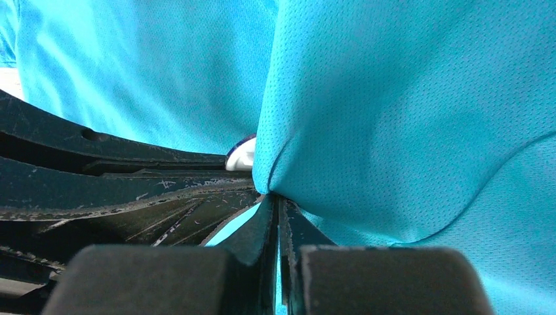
Question: distance from camera to the point at (539, 231)?
Answer: 4.3 inches

Question: Along the viewing direction, how far away is the point at (328, 20)?
Answer: 3.6 inches

Question: How much distance lies between the point at (306, 147) and the point at (539, 231), point to point?
Answer: 3.8 inches

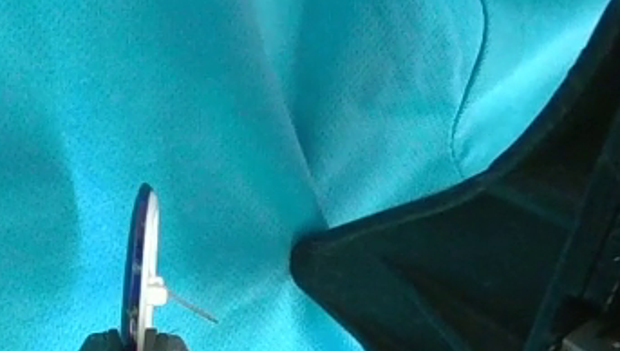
Question: distance from camera to the point at (167, 270)?
Answer: 7.6 inches

Question: Along the viewing direction, how far away is the point at (295, 111)?
Answer: 8.6 inches

Question: How much distance lies between the point at (167, 270) and the point at (295, 111), point to point?
Answer: 2.3 inches

